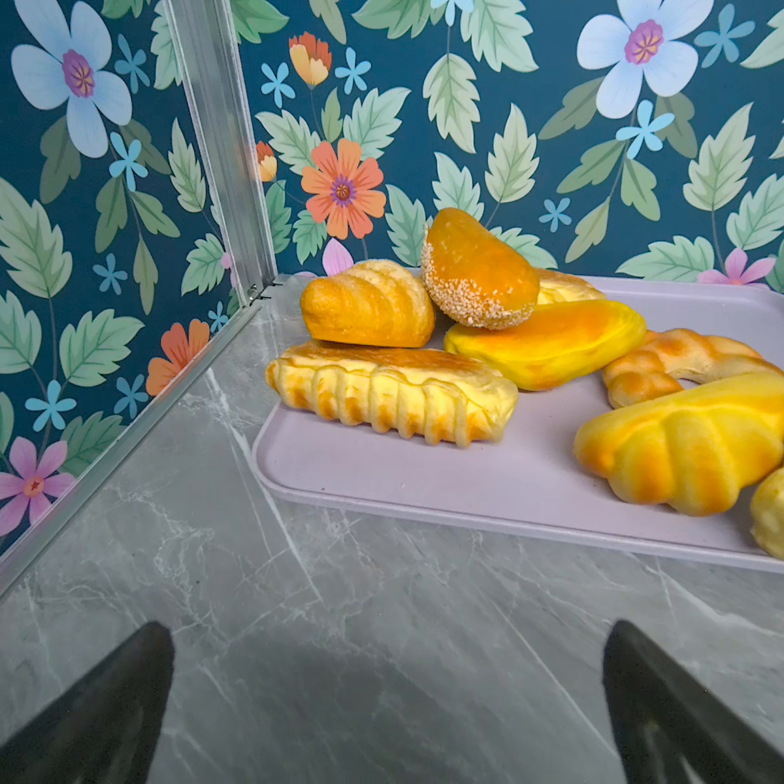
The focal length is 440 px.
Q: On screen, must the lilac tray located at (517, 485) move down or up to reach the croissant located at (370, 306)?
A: up
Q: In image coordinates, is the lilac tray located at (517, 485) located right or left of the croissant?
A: right
